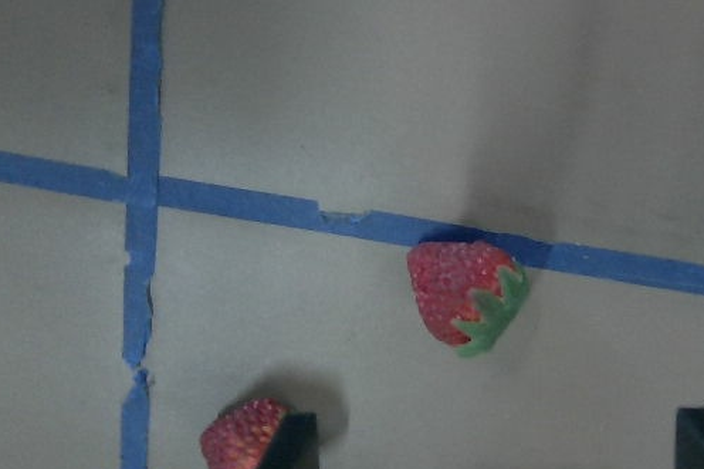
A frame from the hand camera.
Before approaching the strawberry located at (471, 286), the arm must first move 0 centimetres to the left and 3 centimetres up.
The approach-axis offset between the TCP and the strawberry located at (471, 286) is 2 centimetres.
